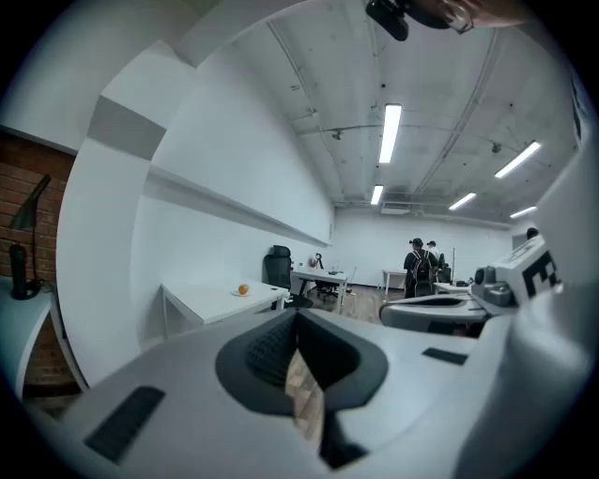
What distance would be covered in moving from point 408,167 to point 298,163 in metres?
2.783

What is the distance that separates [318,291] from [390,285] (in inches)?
111.08

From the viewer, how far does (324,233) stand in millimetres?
4014

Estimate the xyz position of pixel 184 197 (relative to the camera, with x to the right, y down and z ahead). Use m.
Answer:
(-0.844, -0.307, 0.848)

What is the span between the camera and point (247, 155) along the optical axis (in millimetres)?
1189

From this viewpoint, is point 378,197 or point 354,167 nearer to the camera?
point 354,167

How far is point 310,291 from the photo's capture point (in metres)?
3.595

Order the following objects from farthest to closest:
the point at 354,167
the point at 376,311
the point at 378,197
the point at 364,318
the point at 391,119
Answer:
the point at 378,197
the point at 354,167
the point at 376,311
the point at 364,318
the point at 391,119

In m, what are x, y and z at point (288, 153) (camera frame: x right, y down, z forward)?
(-0.159, -1.279, 1.909)

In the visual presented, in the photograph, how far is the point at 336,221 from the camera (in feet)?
17.945

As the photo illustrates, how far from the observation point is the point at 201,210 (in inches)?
38.97

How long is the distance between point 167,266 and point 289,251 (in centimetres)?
152.3

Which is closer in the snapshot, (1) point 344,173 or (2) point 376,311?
(2) point 376,311

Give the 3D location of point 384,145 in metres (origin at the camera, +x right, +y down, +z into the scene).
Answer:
(1.339, -1.486, 1.790)

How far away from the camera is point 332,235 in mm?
5380

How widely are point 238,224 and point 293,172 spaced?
1252 millimetres

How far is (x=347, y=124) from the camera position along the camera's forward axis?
184.7 centimetres

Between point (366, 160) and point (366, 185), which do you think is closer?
point (366, 160)

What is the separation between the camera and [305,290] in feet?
10.470

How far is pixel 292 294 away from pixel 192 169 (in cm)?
185.3

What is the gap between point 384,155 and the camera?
200.5 cm

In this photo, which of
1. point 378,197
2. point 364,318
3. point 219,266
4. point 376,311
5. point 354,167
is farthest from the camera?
point 378,197

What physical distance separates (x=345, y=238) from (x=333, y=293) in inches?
103.49
